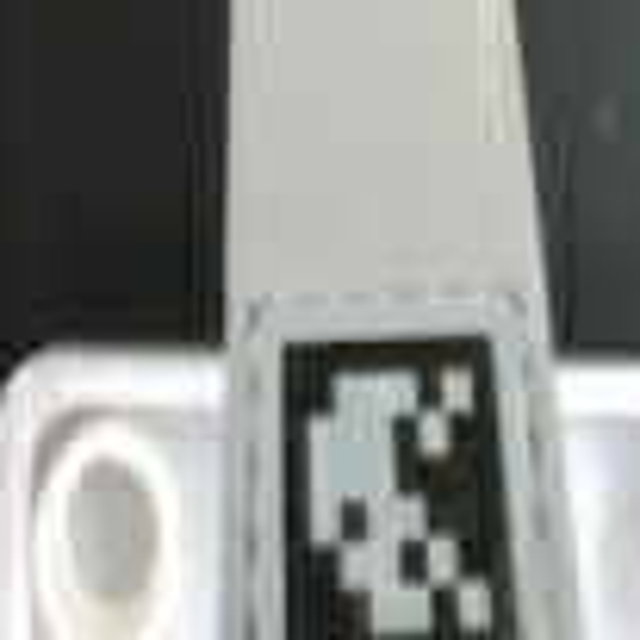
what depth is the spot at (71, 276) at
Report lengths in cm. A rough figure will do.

25

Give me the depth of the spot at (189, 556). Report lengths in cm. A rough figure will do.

25

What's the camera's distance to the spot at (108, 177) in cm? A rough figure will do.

25

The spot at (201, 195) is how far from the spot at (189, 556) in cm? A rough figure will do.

5

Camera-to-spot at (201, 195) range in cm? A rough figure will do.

25

